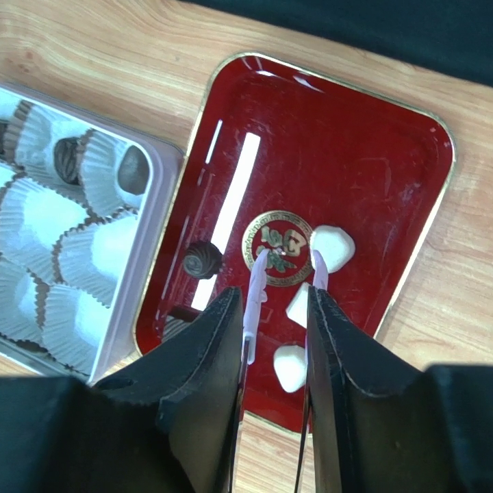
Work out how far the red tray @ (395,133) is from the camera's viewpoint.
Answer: 290 mm
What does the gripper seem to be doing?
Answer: It seems to be moving chocolate-like pieces between the tray and the box of cups.
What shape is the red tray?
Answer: It is a rectangle with rounded corners.
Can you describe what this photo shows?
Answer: A robot gripper with two pale purple fingertips reaches over a shiny red tray on a light wooden surface. White and dark brown pieces that look like chocolates lie on the tray. To the left is a pale box lined with ruffled cups, a few of them holding dark pieces, and something dark lies along the top edge.
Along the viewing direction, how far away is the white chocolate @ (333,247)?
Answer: 299 mm
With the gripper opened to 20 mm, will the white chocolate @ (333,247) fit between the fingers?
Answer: no
